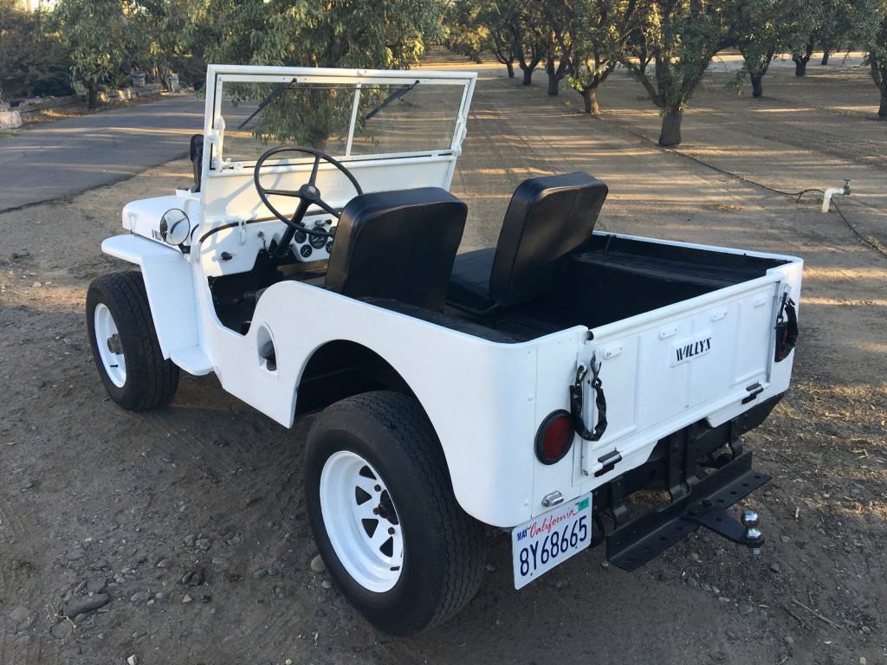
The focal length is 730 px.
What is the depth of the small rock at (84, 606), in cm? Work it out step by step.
Opposite edges: (63, 613), (109, 596)
True size: about 18.5 cm
Size in the image = sqrt((109 - 63)^2 + (613 - 596)^2) = 49 px
Distance from the camera = focal length * true size / size in the image = 730 * 18.5 / 49 = 275.6 cm
